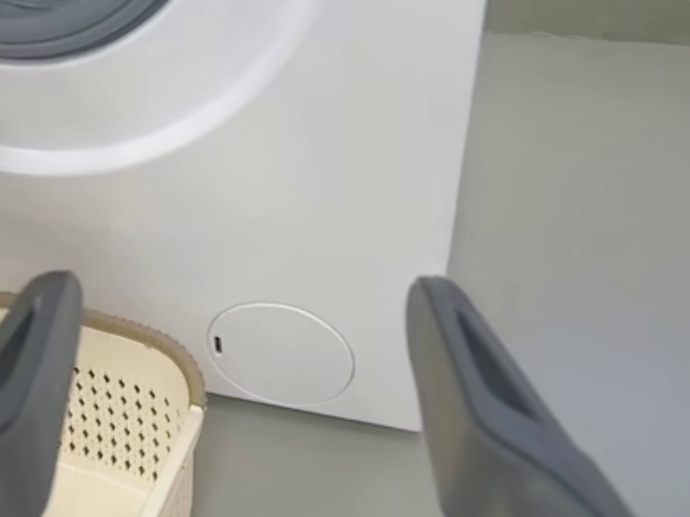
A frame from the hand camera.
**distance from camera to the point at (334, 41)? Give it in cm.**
42.2 centimetres

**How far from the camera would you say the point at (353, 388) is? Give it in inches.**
23.3 inches

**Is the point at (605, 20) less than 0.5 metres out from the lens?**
No

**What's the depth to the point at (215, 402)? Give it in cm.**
63.7 centimetres

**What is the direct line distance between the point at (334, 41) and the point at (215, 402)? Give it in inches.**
12.7 inches

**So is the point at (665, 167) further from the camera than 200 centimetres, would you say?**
No

